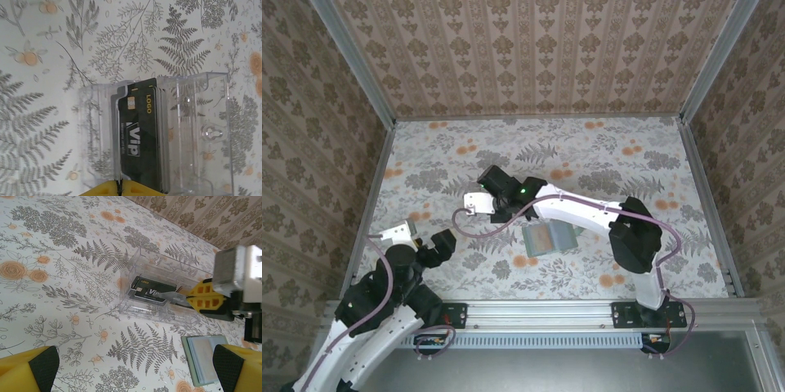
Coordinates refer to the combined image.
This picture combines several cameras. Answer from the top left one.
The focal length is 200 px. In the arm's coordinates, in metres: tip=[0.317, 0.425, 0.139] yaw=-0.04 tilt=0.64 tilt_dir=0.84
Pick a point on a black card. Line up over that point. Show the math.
Black card: pixel (138, 141)
Going straight down, the gripper lands at: (66, 155)
Error right in the picture ≈ 0.050 m
Error up in the picture ≈ 0.016 m
Picture right, in the arm's axes = (cos(yaw), sin(yaw)) = (cos(-0.04), sin(-0.04)) = (0.999, -0.040)
Picture up, in the arm's axes = (-sin(yaw), cos(yaw)) = (0.040, 0.999)
Move = error right × picture right + error up × picture up = 0.050 × (0.999, -0.040) + 0.016 × (0.040, 0.999) = (0.051, 0.014) m
Goal = tip + move = (0.317, 0.425) + (0.051, 0.014) = (0.368, 0.439) m
Length of the move = √(0.051² + 0.014²) = 0.053 m
Lined up before moving (within 0.02 m)? 0.053 ≥ 0.02, so no
